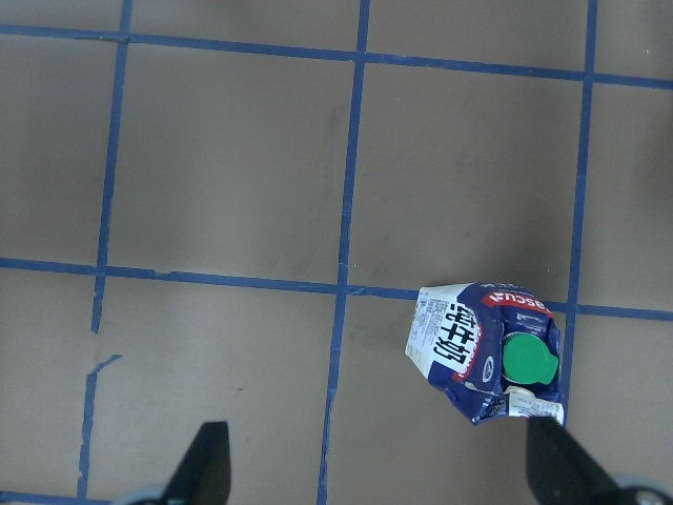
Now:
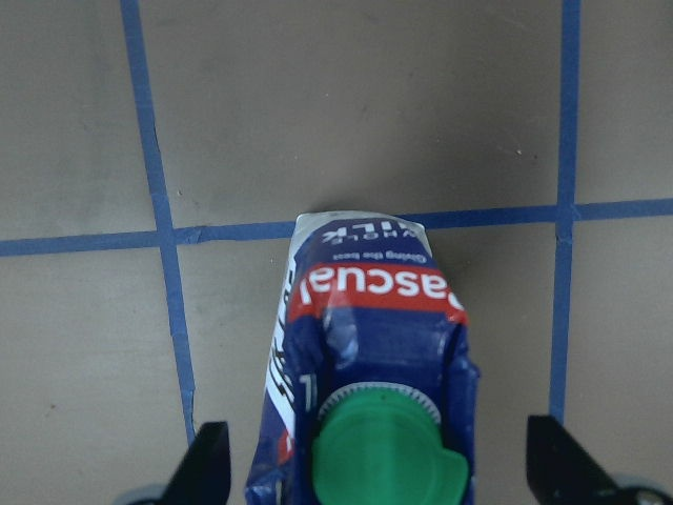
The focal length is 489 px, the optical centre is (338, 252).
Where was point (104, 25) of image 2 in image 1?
[334, 171]
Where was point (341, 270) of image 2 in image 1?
[505, 293]
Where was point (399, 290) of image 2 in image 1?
[528, 303]
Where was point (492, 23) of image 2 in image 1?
[538, 202]
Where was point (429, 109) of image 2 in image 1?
[501, 240]
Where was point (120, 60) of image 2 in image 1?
[339, 189]
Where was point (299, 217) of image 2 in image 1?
[422, 288]
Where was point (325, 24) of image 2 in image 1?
[451, 189]
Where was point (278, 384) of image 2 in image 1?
[445, 355]
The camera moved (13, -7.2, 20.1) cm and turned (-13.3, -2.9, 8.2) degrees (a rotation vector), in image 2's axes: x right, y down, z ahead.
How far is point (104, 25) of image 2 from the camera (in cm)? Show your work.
Match in image 1: (334, 171)
Lens distortion: small
Corrected for the turn = (334, 171) rotated by (13.3, 2.9, -8.2) degrees = (339, 47)
Disparity in x = 339 - 104 = 235 px
Pixels from centre = 339 - 338 = 1 px
Depth = (focal length * move right - pixels from centre * move ahead) / disparity = (489 * 13 - 1 * 20.1) / 235 = (6357 - 20.1) / 235 = 6336.9 / 235 = 27.0 cm
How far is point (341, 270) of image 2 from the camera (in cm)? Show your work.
Match in image 1: (505, 293)
Lens distortion: small
Corrected for the turn = (505, 293) rotated by (13.3, 2.9, -8.2) degrees = (532, 152)
Disparity in x = 532 - 341 = 191 px
Pixels from centre = 532 - 338 = 194 px
Depth = (focal length * move right - pixels from centre * move ahead) / disparity = (489 * 13 - 194 * 20.1) / 191 = (6357 - 3899.4) / 191 = 2457.6 / 191 = 12.9 cm
